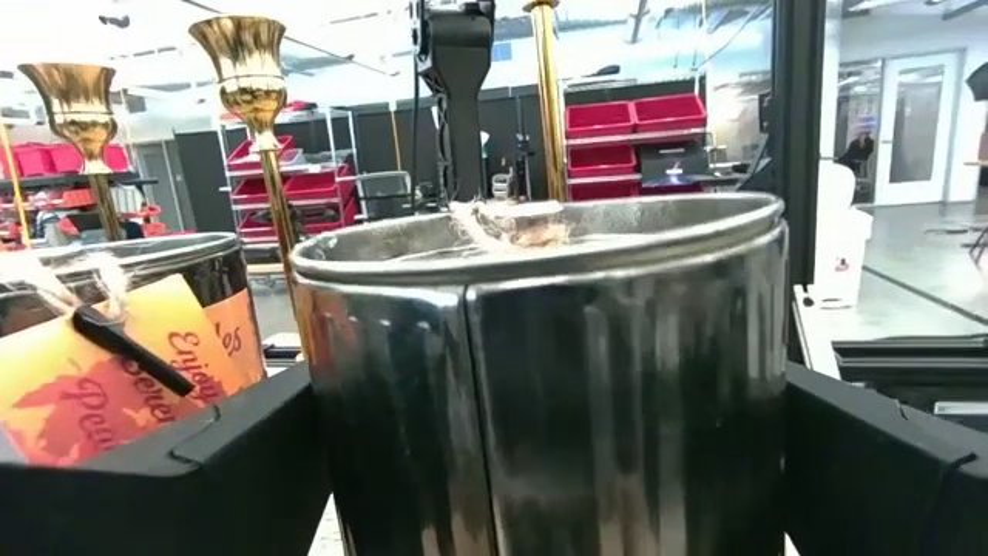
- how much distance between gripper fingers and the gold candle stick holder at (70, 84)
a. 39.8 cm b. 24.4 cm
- b
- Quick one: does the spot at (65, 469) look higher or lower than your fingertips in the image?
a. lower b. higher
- a
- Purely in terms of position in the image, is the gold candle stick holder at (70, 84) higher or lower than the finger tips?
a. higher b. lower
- a
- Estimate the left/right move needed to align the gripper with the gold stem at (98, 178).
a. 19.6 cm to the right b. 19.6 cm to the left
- b
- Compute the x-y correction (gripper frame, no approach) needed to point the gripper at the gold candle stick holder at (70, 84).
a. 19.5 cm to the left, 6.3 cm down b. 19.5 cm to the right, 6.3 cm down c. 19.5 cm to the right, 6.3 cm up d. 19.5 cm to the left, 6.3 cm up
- d
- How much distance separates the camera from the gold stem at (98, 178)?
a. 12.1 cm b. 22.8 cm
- b
